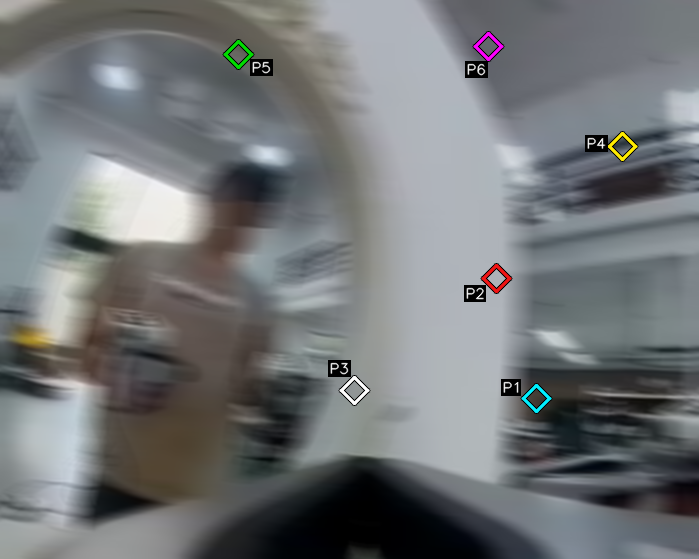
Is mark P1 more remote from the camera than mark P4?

yes

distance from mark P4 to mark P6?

The Euclidean distance from mark P4 to mark P6 measures 1.630 metres.

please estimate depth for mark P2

Relative to the camera, mark P2 sits at a depth of 0.739 metres.

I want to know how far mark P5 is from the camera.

Relative to the camera, mark P5 sits at a depth of 0.302 metres.

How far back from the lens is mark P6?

The depth of mark P6 is 2.547 metres.

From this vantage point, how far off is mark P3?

From the lens, mark P3 is about 0.297 metres away.

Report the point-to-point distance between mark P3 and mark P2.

The vector from mark P3 to mark P2 has a length of 0.593 metres.

